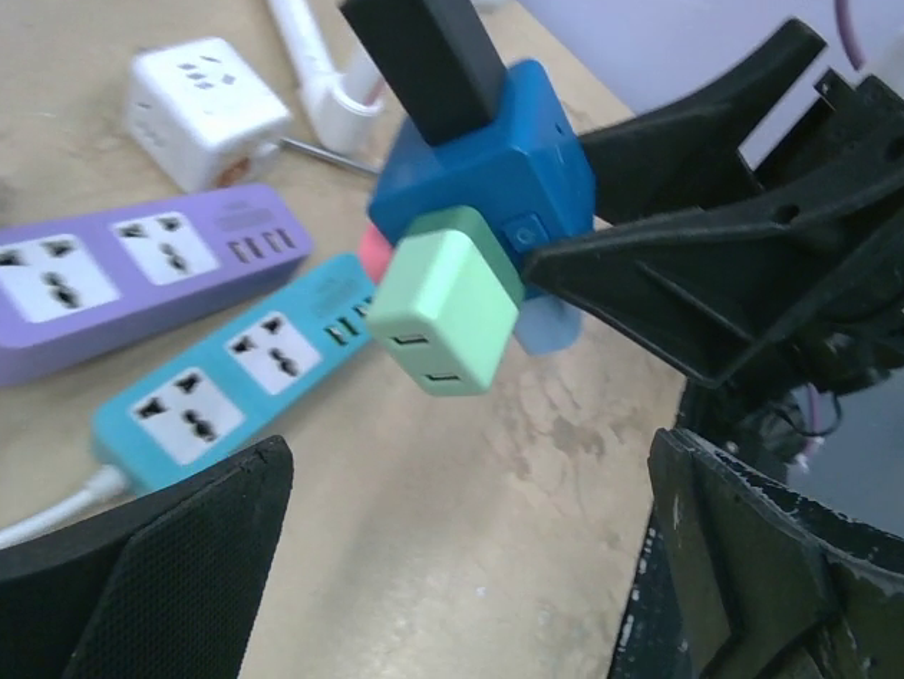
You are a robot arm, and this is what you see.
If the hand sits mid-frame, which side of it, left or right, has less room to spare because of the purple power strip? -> left
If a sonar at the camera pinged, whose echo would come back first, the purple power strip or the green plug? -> the green plug
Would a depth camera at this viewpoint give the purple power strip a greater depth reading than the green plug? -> yes
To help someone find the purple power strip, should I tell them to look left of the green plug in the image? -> yes
